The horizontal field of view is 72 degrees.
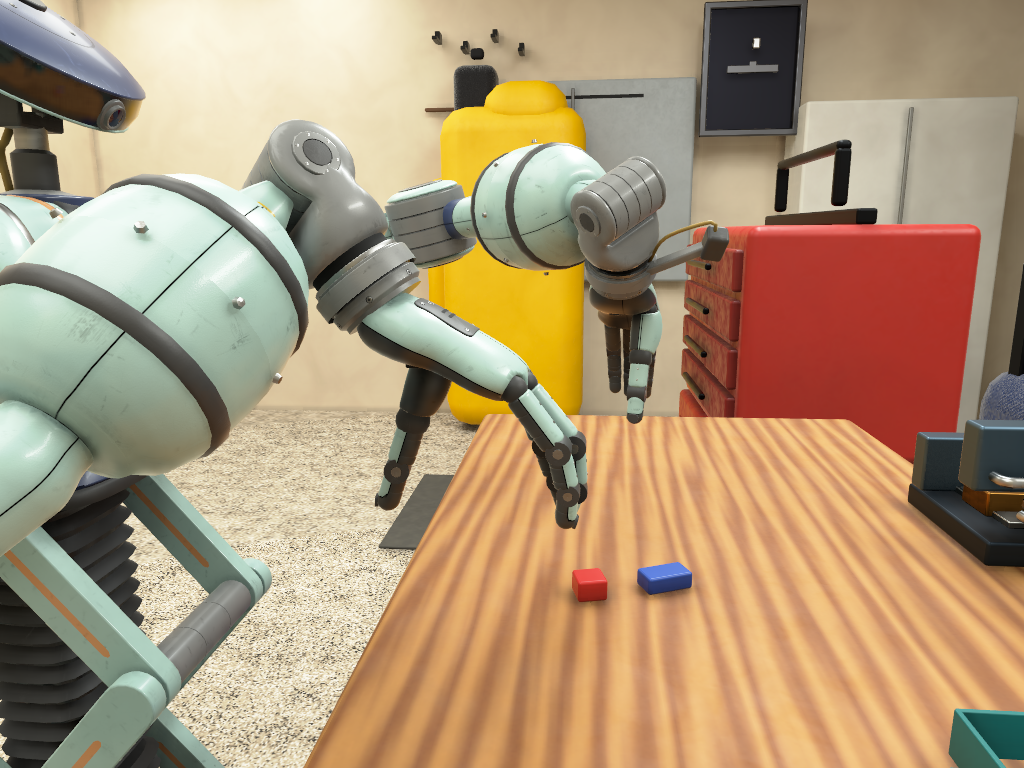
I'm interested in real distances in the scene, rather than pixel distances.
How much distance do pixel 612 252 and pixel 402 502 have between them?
9.170 feet

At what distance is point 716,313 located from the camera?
2044 millimetres

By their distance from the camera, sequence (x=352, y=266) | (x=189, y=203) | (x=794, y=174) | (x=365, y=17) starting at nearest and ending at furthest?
(x=189, y=203) < (x=352, y=266) < (x=794, y=174) < (x=365, y=17)

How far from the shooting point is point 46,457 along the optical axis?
0.922ft

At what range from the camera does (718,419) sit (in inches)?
54.15

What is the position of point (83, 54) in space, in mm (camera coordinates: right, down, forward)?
(-391, -301, 647)

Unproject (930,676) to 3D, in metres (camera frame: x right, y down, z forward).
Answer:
(0.342, 0.239, 0.580)

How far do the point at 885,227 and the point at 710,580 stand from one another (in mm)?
1363

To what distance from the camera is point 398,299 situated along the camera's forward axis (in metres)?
0.414

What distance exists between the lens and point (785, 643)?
628 mm

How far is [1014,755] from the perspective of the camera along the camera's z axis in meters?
0.467

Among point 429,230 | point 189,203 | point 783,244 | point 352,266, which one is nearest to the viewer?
point 189,203

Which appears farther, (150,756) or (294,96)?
(294,96)

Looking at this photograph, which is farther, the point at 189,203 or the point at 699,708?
the point at 699,708

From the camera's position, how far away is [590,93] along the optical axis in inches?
167.45

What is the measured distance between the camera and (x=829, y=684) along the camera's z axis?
0.570 m

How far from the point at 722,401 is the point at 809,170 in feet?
8.503

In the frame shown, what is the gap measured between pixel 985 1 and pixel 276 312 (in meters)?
5.152

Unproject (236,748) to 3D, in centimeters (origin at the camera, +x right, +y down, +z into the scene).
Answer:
(-66.2, 87.6, 170.6)

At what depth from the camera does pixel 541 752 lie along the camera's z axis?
19.62 inches

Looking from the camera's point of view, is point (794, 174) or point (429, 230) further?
point (794, 174)

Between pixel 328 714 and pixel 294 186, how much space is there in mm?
1764

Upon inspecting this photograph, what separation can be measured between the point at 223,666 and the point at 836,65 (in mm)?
4422
